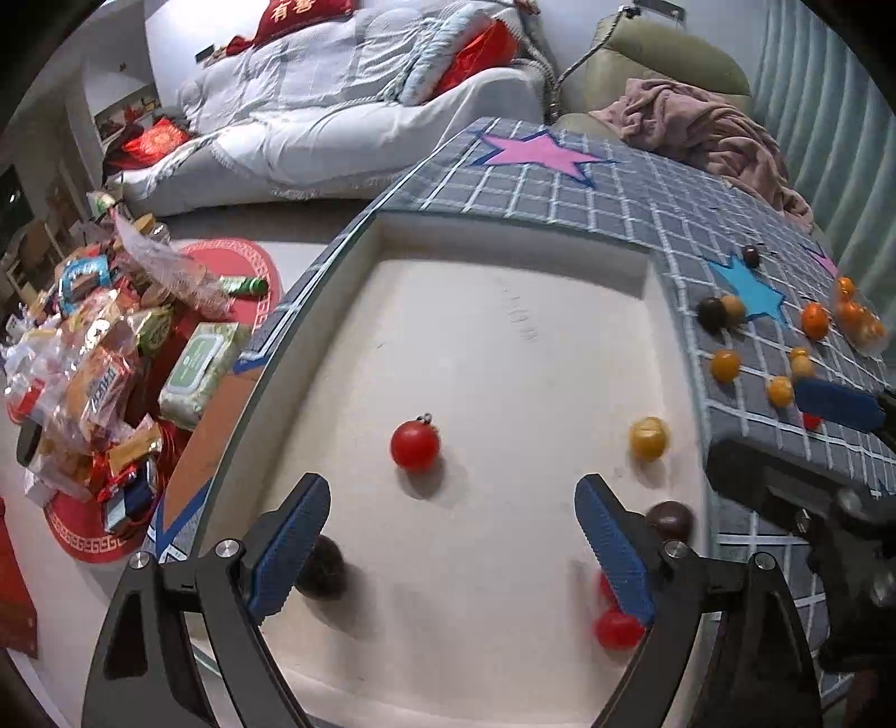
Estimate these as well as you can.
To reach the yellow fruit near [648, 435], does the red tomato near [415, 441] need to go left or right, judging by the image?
right

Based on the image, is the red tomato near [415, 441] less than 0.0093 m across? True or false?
false

